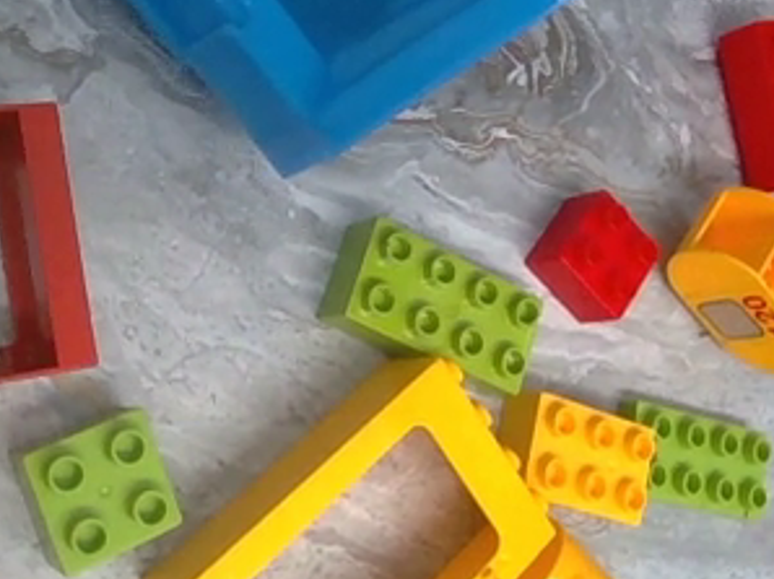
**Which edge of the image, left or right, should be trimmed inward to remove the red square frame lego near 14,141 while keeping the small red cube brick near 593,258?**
left

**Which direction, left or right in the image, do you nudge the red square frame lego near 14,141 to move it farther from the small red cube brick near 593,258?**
left

